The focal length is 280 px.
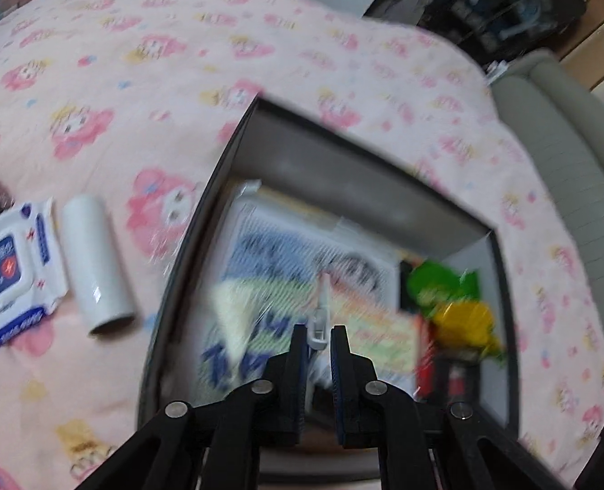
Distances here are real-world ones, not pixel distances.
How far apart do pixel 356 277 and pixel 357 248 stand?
31 mm

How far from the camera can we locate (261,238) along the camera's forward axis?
213mm

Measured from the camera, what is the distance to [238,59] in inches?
14.49

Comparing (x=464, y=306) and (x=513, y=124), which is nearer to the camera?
(x=464, y=306)

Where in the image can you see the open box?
(225, 167)

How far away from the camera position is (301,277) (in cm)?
21.2

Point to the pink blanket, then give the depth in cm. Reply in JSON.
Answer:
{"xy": [138, 59], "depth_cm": 28.9}

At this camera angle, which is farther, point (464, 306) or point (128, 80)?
point (128, 80)

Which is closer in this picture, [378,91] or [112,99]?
[112,99]

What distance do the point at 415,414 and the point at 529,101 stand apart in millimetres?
1279

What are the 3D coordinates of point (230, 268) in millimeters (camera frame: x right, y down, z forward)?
(-51, 16, 192)

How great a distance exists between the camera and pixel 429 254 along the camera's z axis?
327 mm

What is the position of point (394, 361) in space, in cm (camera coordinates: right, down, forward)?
(7.7, 9.7, 20.7)

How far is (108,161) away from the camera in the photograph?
0.211 metres

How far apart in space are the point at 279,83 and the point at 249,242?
0.297 meters

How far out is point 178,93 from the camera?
0.941ft

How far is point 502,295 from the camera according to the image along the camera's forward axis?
237 mm

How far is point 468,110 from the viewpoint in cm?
57.8

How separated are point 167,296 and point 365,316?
0.515 feet
